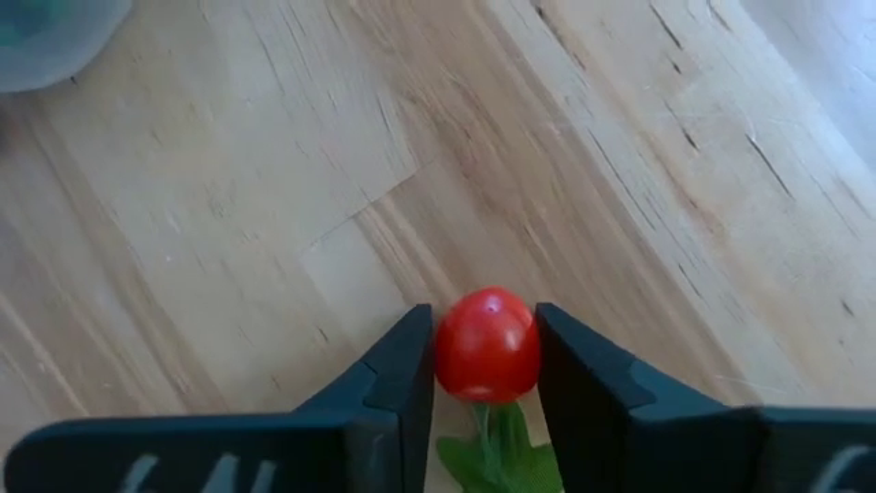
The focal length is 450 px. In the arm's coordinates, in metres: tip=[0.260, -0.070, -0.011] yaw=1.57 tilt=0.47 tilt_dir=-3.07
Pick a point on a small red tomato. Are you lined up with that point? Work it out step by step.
Small red tomato: pixel (487, 349)
Spot straight below the gripper: (488, 324)
Gap right in the picture ≈ -0.001 m
Gap up in the picture ≈ -0.004 m
Picture right, in the arm's axes = (cos(yaw), sin(yaw)) = (cos(1.57), sin(1.57)) = (0.001, 1.000)
Picture up, in the arm's axes = (-sin(yaw), cos(yaw)) = (-1.000, 0.001)
Move = gap right · picture right + gap up · picture up = -0.001 · (0.001, 1.000) + (-0.004) · (-1.000, 0.001) = (0.004, -0.001) m
Target = tip + move = (0.260, -0.070) + (0.004, -0.001) = (0.264, -0.071) m
Distance to move = √(0.004² + (-0.001)²) = 0.004 m
Lined up (within 0.02 m)? 0.004 < 0.02, so yes
